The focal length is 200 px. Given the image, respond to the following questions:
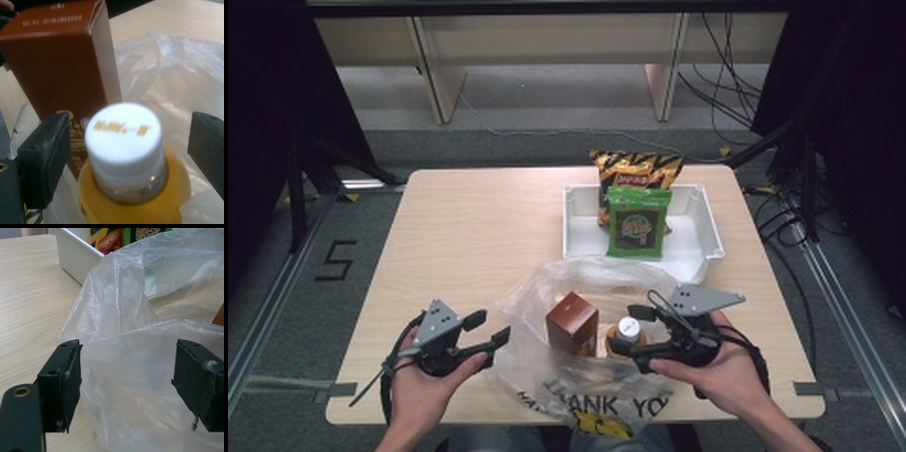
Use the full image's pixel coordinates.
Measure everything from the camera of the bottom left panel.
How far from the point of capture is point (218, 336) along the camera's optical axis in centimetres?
9.9

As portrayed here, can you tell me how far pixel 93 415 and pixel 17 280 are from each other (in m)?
0.273

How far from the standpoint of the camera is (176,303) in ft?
1.083

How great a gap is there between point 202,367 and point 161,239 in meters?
0.201

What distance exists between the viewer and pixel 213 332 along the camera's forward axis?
0.322ft

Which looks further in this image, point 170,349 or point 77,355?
point 170,349

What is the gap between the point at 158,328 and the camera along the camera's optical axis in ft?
0.362

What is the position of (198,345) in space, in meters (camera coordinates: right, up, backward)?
(0.040, -0.002, -0.094)

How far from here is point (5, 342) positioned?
0.241 m

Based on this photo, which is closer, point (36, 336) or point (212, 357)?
point (212, 357)

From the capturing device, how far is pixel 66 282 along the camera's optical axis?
353mm

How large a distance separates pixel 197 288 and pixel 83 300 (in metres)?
0.231

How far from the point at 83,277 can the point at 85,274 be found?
0.041 ft

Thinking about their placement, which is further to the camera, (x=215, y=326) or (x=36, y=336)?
(x=36, y=336)

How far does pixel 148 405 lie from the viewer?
0.198 m

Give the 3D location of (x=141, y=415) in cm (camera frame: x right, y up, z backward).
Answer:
(2.8, -7.1, -19.1)

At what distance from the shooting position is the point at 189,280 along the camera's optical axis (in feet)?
0.949
